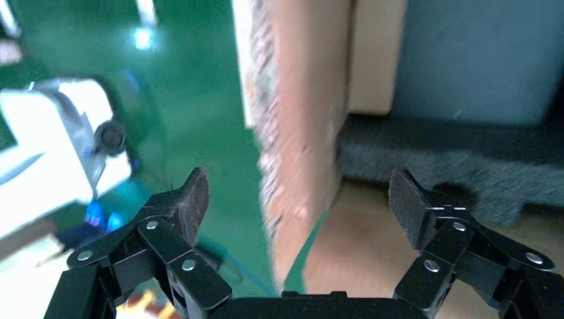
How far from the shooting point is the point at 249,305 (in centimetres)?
7.2
